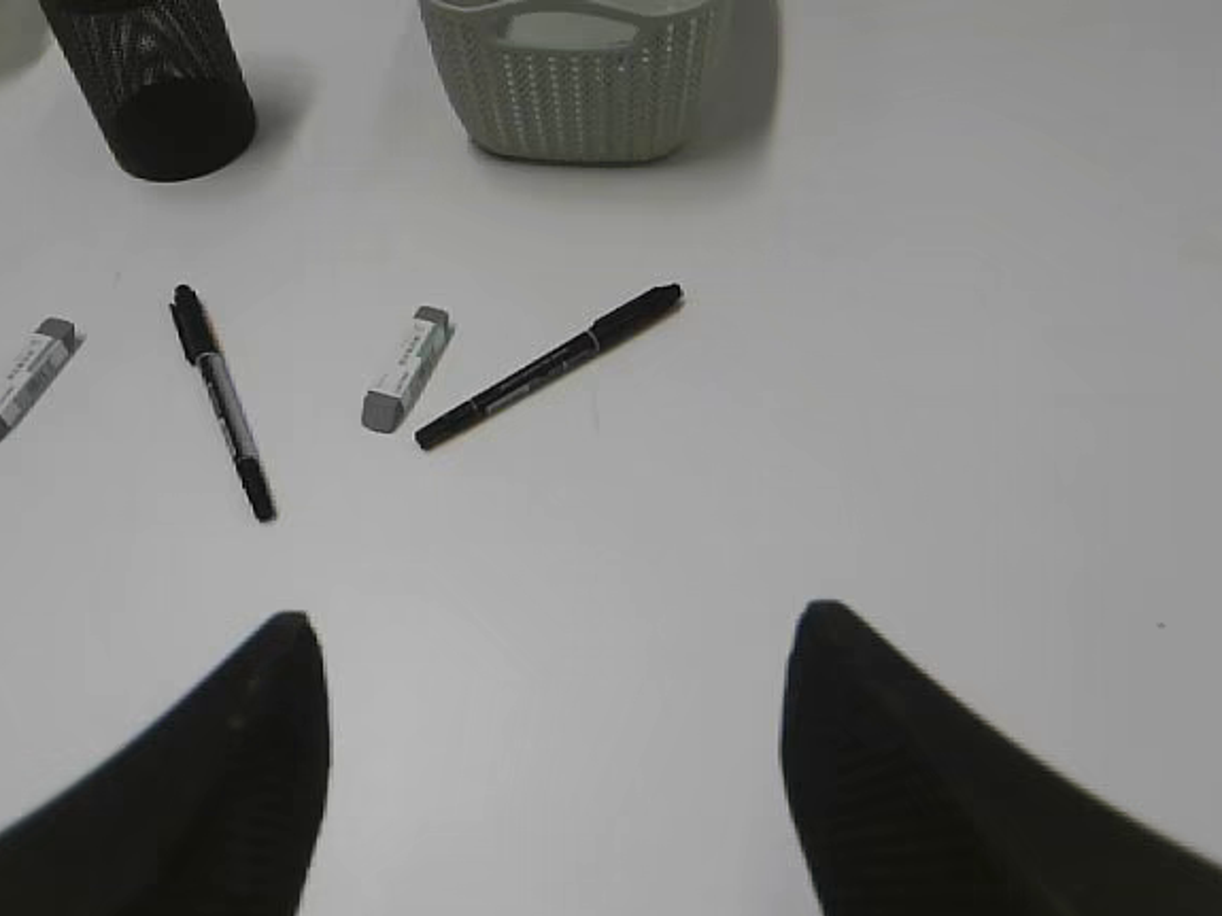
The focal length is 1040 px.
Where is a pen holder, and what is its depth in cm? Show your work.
Pixel: (156, 69)
Opposite edges: (89, 103), (228, 39)
Size in pixels = √((228 − 89)² + (103 − 39)²) = 153 px
Actual size ≈ 7.5 cm
Depth = focal length × actual size ÷ size in pixels = 1040 × 7.5 ÷ 153 = 51.0 cm
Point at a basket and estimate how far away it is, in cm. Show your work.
Pixel: (549, 79)
Opposite edges: (443, 81), (708, 81)
Size in pixels = 708 − 443 = 265 px
Actual size ≈ 12.6 cm
Depth = focal length × actual size ÷ size in pixels = 1040 × 12.6 ÷ 265 = 49.4 cm
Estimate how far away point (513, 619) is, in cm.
38.3
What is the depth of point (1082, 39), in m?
0.56
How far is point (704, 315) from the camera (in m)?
0.47
